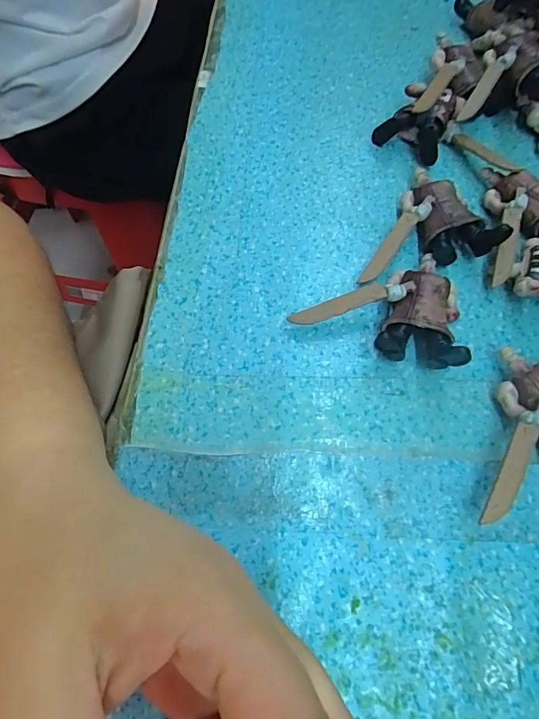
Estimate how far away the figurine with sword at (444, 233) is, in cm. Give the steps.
Edges: (422, 168), (361, 284)
Physical size ≈ 6.6 cm
Size in the image = √((422 - 361)² + (284 - 168)²) = 131 px
Focal length ≈ 440 px
Distance = focal length × physical size / size in the image = 440 × 6.6 / 131 = 22.2 cm
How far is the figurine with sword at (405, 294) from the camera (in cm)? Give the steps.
Edges: (288, 317), (458, 316)
Physical size ≈ 7.8 cm
Size in the image = √((458 - 288)² + (317 - 316)²) = 170 px
Distance = focal length × physical size / size in the image = 440 × 7.8 / 170 = 20.2 cm
